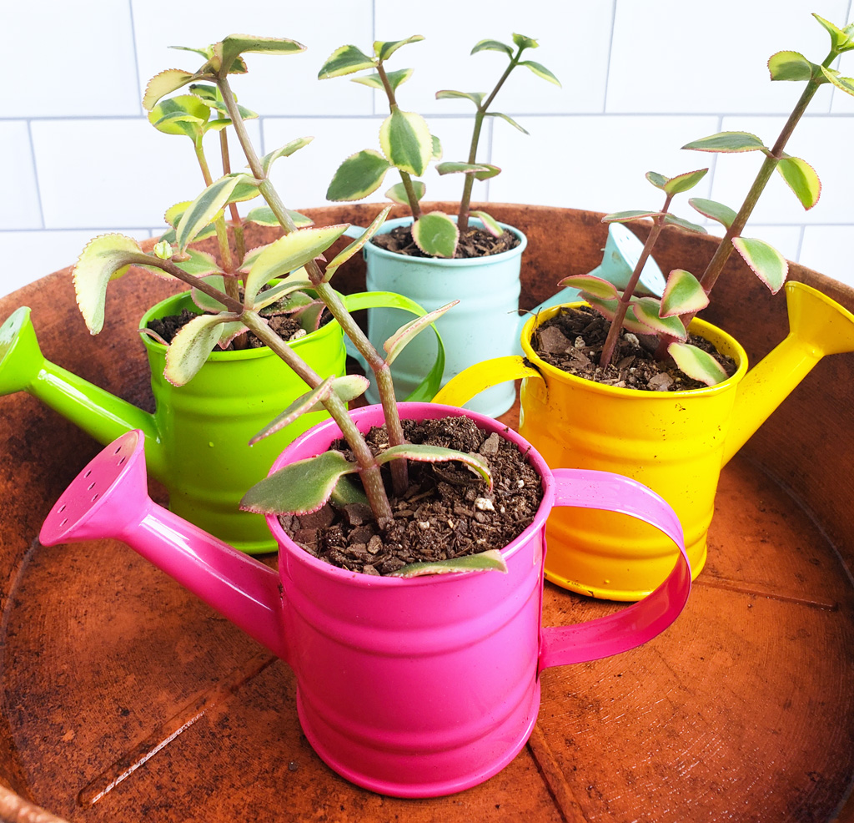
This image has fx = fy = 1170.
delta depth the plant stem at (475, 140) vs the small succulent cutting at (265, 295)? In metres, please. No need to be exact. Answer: About 0.17 m
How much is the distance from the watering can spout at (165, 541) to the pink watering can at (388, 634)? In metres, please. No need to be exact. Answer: About 0.07 m
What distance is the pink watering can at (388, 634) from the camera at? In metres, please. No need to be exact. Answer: About 0.27 m
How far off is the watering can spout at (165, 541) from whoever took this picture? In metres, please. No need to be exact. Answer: About 0.30 m
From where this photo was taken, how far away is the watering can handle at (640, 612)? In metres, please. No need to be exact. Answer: About 0.32 m
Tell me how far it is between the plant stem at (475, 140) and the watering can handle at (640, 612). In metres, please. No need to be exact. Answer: About 0.20 m
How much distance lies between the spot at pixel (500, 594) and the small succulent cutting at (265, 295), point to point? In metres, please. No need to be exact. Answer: About 0.09 m
